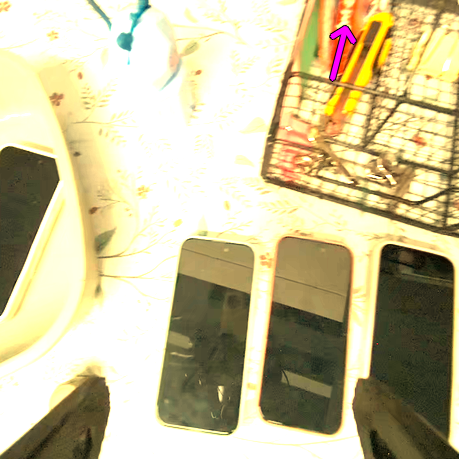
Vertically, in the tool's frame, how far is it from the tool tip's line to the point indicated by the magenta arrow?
5.3 inches up
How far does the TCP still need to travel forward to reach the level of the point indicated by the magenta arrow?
8.9 inches
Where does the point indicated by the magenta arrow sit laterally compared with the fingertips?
3.6 inches right
